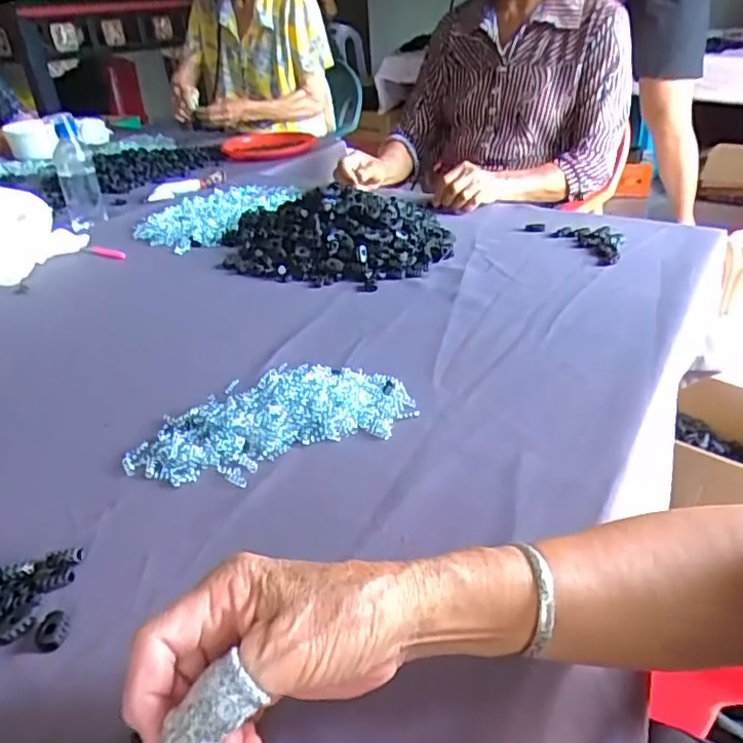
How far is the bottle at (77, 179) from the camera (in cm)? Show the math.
Edge pixels: (62, 116), (92, 226)
True size: about 19.0 cm
Size in the image = sqrt((92 - 62)^2 + (226 - 116)^2) = 114 px
Focal length: about 630 px
Depth = focal length * true size / size in the image = 630 * 19.0 / 114 = 105.0 cm
